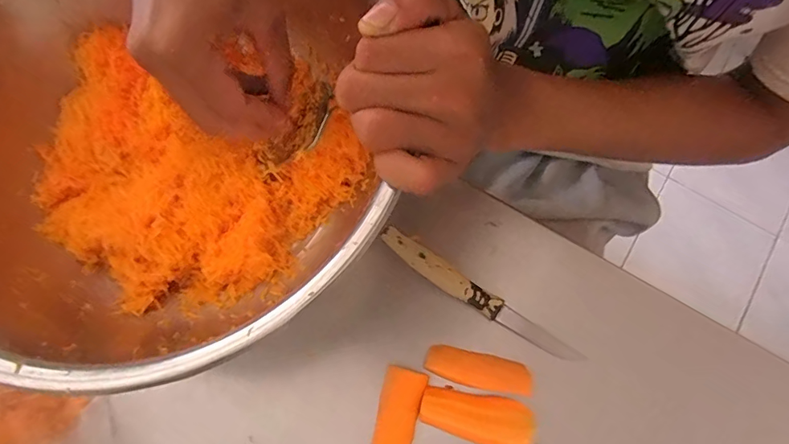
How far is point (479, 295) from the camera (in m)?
0.310
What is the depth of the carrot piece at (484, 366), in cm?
29.9
